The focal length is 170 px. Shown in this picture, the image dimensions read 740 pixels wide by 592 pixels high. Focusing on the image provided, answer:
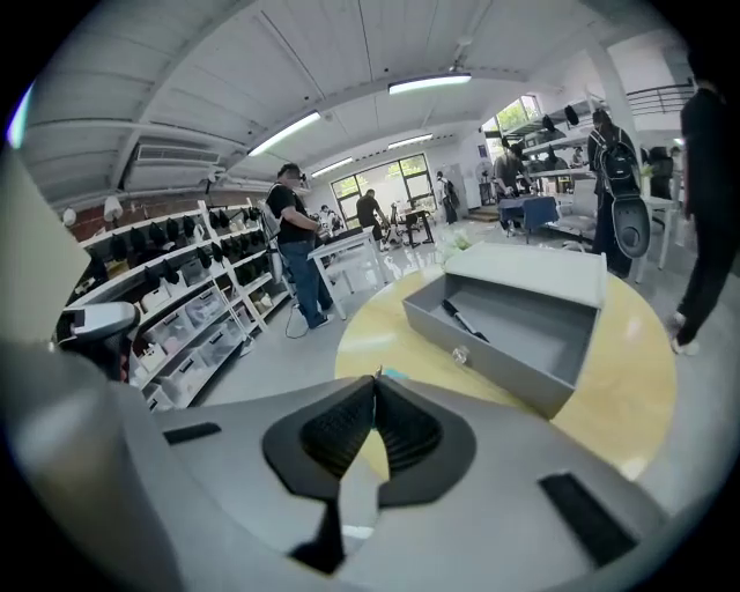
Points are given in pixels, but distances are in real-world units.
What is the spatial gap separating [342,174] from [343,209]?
106.7cm

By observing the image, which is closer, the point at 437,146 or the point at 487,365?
the point at 487,365

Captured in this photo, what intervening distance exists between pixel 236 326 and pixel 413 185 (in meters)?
5.32

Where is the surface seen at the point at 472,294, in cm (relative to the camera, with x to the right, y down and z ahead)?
(17.9, 0.9, 29.7)

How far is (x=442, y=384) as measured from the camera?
0.593ft

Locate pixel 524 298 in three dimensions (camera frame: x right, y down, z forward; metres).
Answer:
(0.233, 0.015, 0.223)

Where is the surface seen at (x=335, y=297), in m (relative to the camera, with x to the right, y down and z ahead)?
(-0.392, 0.080, 1.696)

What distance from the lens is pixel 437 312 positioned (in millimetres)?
290

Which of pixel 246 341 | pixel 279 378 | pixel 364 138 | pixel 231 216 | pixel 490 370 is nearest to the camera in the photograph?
pixel 490 370

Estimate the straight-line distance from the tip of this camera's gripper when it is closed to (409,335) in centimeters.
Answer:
18.3

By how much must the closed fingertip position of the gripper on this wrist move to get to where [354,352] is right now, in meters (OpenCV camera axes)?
(-0.029, 0.053, 0.178)

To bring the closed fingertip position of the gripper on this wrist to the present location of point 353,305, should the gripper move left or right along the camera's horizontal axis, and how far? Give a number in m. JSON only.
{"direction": "left", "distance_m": 0.253}

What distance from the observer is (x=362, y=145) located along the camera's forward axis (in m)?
3.34

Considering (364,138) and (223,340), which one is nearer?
(223,340)

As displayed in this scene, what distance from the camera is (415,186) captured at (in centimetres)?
461.7

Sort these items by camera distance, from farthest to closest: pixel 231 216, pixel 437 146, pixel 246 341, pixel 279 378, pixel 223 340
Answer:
pixel 437 146
pixel 231 216
pixel 246 341
pixel 223 340
pixel 279 378

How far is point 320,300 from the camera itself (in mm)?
2085

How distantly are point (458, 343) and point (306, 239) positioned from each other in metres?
1.60

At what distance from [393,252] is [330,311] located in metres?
2.10

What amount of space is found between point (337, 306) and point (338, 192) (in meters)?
4.33

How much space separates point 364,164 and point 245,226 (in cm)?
379.3

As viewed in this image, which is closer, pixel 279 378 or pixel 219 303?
pixel 279 378

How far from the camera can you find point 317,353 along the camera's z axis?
4.690 ft

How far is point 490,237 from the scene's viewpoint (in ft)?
8.57

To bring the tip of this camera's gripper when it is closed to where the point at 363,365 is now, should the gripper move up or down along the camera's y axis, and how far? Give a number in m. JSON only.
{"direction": "down", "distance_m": 0.062}

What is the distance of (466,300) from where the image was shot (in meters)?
0.29

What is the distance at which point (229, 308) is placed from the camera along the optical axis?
1.64m
